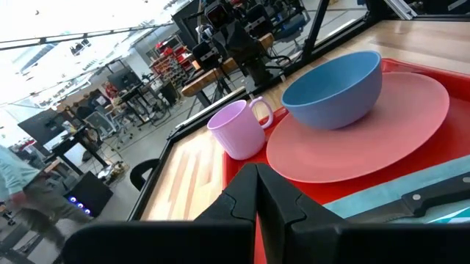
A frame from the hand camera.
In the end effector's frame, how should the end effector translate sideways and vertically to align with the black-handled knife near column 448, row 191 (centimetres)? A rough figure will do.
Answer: right by 18 / down by 6
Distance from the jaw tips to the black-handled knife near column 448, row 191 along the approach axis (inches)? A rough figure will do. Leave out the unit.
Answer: 3
